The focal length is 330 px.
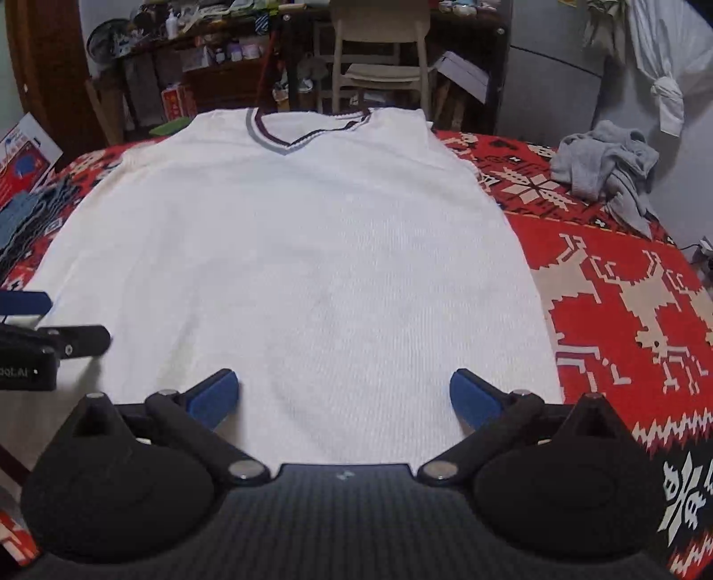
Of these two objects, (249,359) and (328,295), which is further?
(328,295)

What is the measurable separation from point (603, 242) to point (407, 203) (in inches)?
7.66

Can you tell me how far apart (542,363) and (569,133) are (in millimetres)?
1621

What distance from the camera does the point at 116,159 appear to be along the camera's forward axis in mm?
415

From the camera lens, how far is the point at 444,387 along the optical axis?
0.486ft

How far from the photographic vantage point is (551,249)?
0.757 ft

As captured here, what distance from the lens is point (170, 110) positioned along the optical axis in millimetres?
1629

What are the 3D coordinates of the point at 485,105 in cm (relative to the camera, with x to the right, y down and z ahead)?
(65.9, -86.1, 126.2)

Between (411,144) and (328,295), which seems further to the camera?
(411,144)

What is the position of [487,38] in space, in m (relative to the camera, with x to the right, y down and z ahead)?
(0.646, -1.135, 1.065)

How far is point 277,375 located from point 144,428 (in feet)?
0.274

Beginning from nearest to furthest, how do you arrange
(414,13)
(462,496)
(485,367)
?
1. (462,496)
2. (485,367)
3. (414,13)

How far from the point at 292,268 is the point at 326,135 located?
21.4cm

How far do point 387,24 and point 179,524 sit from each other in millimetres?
1203

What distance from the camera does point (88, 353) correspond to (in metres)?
0.145

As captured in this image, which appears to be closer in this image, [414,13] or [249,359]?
[249,359]

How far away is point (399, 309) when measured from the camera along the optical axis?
182 millimetres

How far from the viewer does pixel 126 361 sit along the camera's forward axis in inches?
6.22

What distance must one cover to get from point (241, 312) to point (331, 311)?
51mm

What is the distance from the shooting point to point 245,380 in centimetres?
15.3

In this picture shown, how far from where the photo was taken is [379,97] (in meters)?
1.415

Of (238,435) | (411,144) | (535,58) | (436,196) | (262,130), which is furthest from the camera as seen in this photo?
(535,58)

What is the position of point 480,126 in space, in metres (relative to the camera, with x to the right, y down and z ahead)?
(0.655, -0.792, 1.358)
